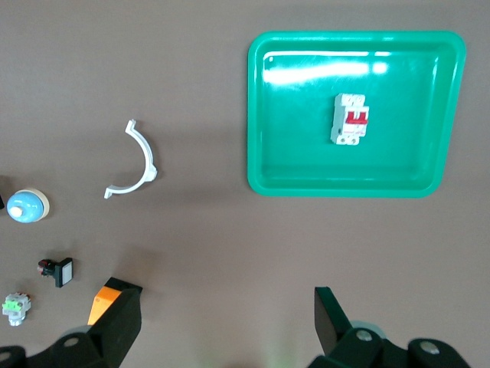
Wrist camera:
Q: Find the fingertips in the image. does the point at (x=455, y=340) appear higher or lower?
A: lower
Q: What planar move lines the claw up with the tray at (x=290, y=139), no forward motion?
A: 9.1 centimeters to the right; 9.8 centimeters up
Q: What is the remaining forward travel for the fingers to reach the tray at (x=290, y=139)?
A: ~36.7 centimeters
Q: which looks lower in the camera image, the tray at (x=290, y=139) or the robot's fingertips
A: the robot's fingertips
